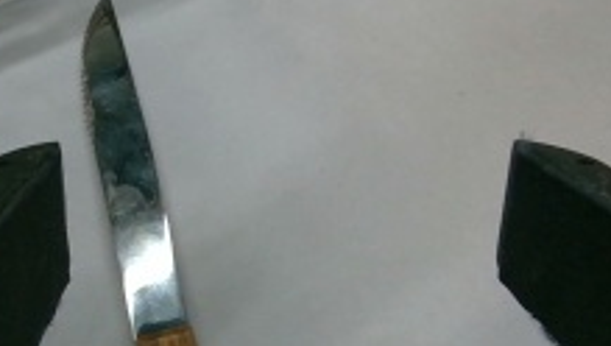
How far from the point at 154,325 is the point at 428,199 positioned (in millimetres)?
84

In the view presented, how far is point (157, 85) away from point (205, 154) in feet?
0.088

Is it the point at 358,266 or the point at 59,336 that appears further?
the point at 358,266

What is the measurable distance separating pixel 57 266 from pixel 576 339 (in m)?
0.075

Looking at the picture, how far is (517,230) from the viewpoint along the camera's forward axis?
96 mm

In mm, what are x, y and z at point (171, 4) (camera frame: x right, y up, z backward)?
(-43, 55, -190)

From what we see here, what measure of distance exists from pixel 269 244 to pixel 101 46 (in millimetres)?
78

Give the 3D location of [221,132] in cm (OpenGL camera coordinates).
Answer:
(-2.4, 1.2, -17.3)

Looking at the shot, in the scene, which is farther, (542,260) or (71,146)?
(71,146)

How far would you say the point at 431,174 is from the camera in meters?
0.183

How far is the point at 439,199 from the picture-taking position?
180 millimetres

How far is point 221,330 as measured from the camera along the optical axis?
149 millimetres

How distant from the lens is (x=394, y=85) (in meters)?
0.195

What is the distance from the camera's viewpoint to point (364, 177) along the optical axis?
17.7 cm

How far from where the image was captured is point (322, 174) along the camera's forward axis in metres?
0.175

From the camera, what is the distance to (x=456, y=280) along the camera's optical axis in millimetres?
170

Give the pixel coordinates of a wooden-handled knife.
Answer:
[135, 219]

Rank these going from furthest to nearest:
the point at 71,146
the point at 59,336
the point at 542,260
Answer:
1. the point at 71,146
2. the point at 59,336
3. the point at 542,260
